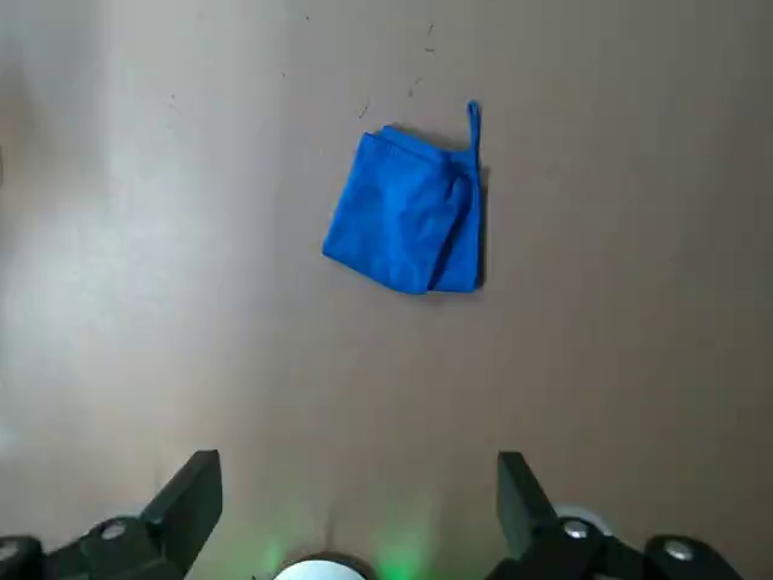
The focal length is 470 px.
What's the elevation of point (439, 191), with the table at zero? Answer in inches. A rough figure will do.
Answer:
About 1 in
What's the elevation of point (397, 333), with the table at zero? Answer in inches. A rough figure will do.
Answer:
About 0 in
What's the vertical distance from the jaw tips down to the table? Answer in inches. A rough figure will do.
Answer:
About 14 in
